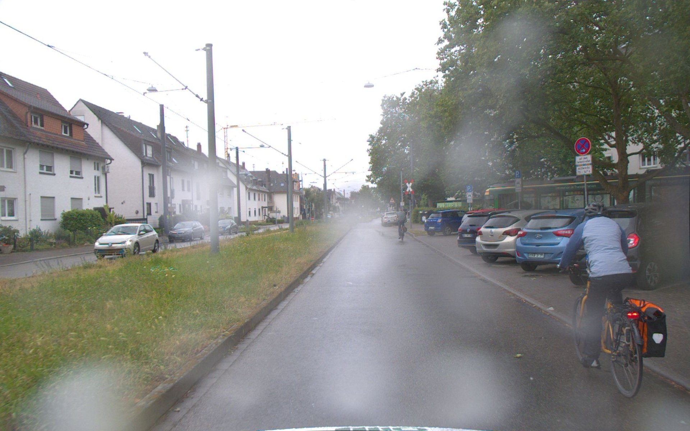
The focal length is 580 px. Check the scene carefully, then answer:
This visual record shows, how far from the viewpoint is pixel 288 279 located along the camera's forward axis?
41.7 feet

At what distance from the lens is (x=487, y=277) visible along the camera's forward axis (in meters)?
14.3

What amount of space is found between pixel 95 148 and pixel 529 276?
4131 cm

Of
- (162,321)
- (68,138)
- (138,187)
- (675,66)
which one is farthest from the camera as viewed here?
(138,187)

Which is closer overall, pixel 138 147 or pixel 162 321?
pixel 162 321

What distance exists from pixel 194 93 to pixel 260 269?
884cm

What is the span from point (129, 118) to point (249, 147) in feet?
129

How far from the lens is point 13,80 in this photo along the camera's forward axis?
142 feet

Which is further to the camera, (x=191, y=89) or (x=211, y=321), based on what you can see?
(x=191, y=89)

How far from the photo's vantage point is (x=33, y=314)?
26.2ft

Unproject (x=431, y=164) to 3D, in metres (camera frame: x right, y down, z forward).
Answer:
(9.34, -5.23, 67.12)

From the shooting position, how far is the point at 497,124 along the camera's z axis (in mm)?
35735

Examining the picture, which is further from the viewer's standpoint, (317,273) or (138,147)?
(138,147)

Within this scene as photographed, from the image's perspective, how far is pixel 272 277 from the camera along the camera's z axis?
12.1 meters

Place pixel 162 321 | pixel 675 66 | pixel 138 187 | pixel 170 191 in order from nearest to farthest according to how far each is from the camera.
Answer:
1. pixel 162 321
2. pixel 675 66
3. pixel 138 187
4. pixel 170 191

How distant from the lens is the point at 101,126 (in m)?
55.1

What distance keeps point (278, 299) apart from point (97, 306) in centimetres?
306

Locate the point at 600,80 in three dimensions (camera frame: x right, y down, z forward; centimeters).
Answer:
(1388, -697, 3220)

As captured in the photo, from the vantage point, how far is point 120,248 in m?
25.1

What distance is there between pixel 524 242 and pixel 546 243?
58cm

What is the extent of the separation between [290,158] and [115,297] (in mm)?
29475

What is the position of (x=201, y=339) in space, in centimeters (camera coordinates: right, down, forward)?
(-164, 133, 635)

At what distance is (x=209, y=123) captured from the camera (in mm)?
19645
